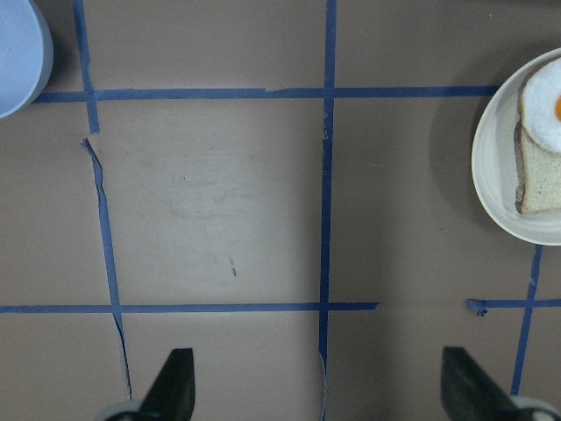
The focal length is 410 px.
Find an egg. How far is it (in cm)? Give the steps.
Position in the image: (540, 98)
Edges: (540, 68), (540, 145)
Size in pixels = 145 - 68 = 77 px
Real size ≈ 7.1 cm
Depth = focal length * real size / size in pixels = 410 * 7.1 / 77 = 37.8 cm
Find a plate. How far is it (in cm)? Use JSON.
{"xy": [493, 164], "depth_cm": 41.8}
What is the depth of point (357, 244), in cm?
45.0
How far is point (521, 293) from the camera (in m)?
0.468
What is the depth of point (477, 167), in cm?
40.8
